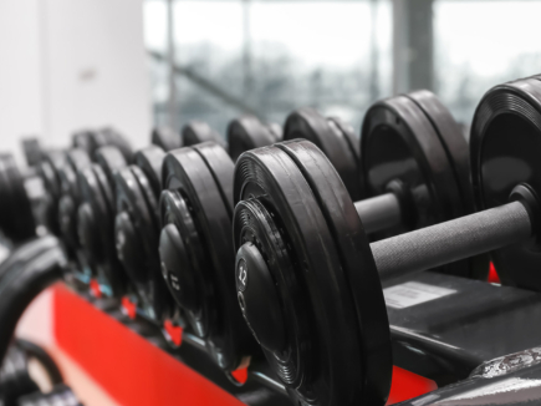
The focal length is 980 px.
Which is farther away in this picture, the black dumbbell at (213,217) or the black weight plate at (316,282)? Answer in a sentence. Comparing the black dumbbell at (213,217) with the black weight plate at (316,282), the object at greater depth is the black dumbbell.
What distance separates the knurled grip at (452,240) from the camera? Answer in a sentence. The camera depth at the knurled grip at (452,240) is 77.5 cm.
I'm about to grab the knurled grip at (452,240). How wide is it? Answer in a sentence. The breadth of the knurled grip at (452,240) is about 3.1 cm.
